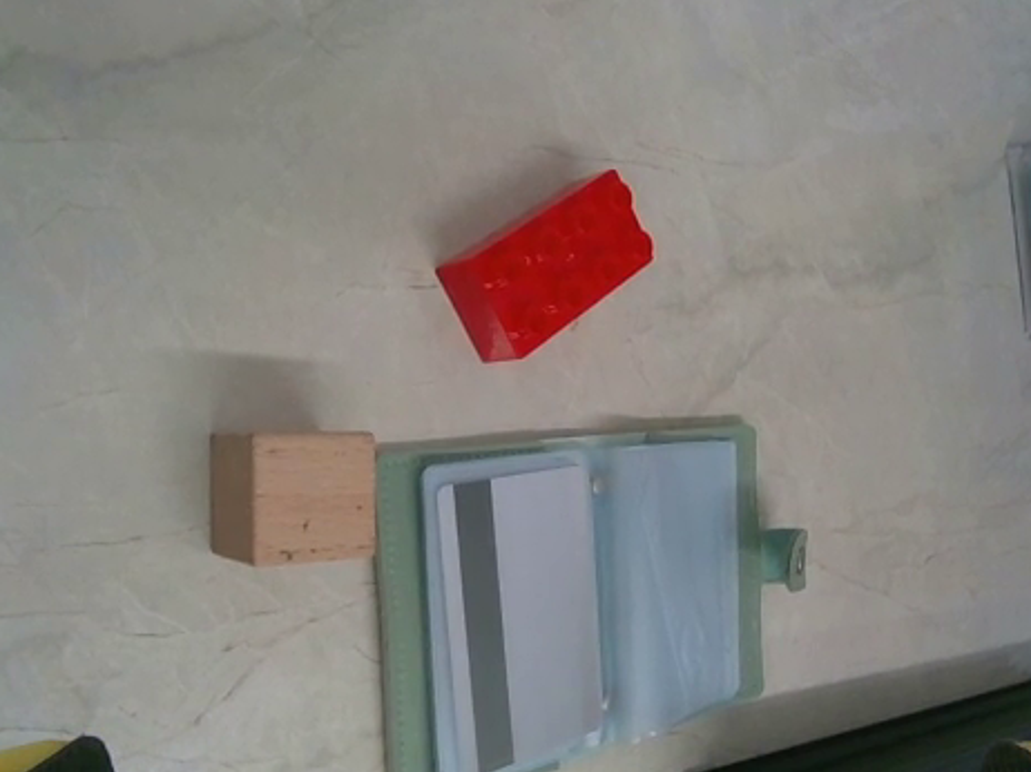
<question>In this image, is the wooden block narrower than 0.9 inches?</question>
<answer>no</answer>
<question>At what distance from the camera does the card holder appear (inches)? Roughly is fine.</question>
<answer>12</answer>
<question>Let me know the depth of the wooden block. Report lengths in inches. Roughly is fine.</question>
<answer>8</answer>
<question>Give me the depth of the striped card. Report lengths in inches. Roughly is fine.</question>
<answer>10</answer>
